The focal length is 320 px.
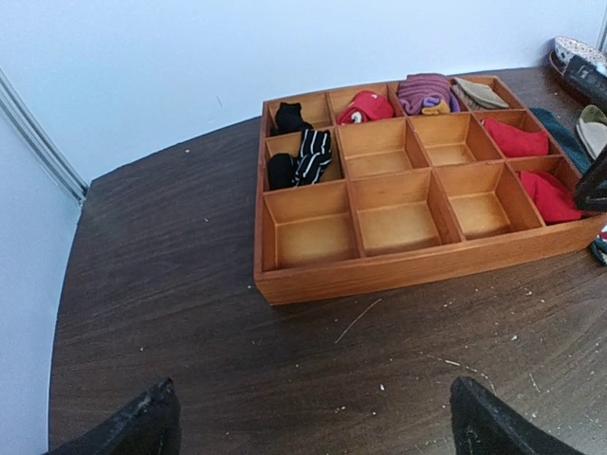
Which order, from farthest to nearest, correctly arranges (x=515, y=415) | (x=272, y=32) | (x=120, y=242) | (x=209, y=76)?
(x=209, y=76)
(x=272, y=32)
(x=120, y=242)
(x=515, y=415)

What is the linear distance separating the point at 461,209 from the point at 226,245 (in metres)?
0.253

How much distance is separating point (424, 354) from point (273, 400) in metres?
0.129

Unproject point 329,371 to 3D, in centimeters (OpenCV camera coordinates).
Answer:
(1.4, 11.0, 24.5)

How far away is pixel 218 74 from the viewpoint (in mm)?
423

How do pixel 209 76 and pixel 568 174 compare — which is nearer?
pixel 568 174

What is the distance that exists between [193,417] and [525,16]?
0.788 m

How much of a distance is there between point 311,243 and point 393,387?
15.3 centimetres

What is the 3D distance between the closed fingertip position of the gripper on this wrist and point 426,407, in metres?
0.169

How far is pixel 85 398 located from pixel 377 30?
2.047 feet

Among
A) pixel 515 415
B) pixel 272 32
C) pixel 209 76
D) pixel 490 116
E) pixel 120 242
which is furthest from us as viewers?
pixel 209 76

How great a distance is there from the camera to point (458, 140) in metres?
0.357

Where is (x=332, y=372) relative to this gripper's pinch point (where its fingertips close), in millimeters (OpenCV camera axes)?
(15, 59, 151)

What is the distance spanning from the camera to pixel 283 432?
22.0cm

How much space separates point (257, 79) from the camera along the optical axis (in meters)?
0.446

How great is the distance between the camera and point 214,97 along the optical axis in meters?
0.450

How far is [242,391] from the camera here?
24.4 cm

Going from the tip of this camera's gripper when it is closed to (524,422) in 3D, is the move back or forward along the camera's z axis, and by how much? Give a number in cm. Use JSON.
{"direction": "back", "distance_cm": 3.4}

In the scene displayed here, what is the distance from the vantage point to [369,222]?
0.317 metres

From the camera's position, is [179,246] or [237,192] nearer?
[179,246]

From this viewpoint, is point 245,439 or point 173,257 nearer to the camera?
point 245,439

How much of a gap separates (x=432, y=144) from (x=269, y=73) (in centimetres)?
26.6

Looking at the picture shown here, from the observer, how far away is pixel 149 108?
0.428 m

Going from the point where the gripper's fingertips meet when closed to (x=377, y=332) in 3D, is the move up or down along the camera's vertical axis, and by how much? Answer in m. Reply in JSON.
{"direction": "down", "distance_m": 0.029}

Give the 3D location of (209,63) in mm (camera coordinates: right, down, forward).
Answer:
(-151, -252, 405)

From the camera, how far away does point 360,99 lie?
1.171 ft

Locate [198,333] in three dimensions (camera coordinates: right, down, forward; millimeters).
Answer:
(-108, 92, 281)
